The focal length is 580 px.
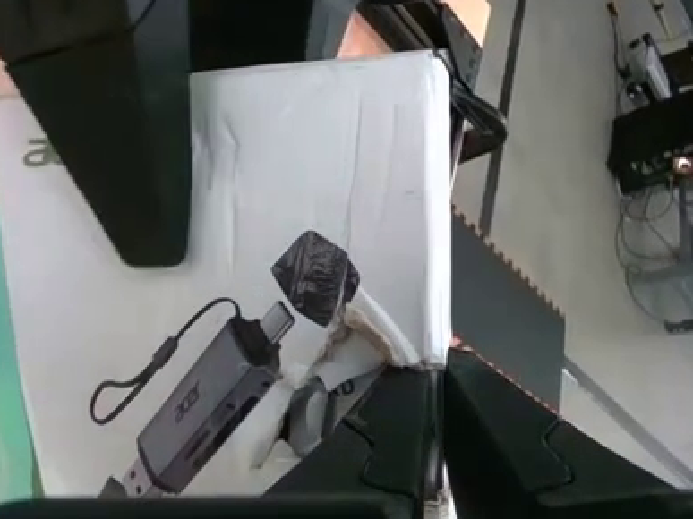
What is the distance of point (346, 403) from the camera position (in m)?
0.101

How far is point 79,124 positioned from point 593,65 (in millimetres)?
3632

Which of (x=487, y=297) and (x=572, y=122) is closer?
(x=487, y=297)

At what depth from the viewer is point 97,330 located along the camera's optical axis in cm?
10.8

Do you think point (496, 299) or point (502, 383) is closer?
point (502, 383)

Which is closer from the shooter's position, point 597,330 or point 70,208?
point 70,208

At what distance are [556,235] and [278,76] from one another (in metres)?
2.582

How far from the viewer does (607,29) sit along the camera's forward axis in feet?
11.638

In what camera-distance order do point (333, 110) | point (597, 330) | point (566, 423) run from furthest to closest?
point (597, 330) > point (333, 110) > point (566, 423)

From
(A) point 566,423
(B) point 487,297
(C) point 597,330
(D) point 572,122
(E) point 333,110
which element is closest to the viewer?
(A) point 566,423

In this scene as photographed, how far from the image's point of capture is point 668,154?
9.443ft

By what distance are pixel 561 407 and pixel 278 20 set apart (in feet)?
7.733

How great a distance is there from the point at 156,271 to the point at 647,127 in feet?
11.241

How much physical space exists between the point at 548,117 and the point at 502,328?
3.904 ft

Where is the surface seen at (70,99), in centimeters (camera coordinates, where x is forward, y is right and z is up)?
(8.8, -4.0, 2.3)

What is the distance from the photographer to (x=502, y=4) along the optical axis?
2605 mm

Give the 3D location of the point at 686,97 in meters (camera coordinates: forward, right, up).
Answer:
(2.945, 1.782, 0.850)

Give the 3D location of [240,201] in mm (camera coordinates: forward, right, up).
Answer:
(101, -18, 10)

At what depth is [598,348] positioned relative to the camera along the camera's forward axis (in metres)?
2.574

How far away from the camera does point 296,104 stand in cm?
9.7

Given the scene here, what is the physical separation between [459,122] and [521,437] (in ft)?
1.502

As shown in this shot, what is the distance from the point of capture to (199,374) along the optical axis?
106 millimetres

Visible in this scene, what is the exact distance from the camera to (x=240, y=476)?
106mm
